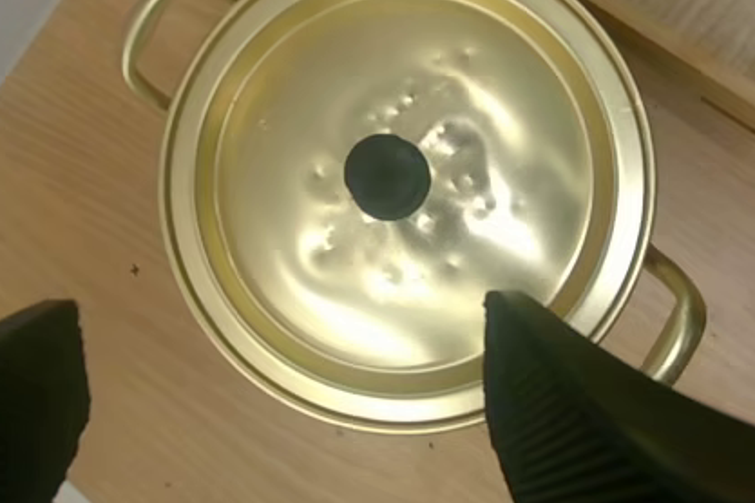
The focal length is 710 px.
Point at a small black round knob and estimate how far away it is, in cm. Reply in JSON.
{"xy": [386, 170], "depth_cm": 21.6}
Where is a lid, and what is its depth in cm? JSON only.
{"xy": [500, 180], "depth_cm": 23.7}
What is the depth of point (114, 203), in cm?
33.8
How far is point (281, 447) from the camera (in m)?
0.31
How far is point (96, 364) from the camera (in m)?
0.33
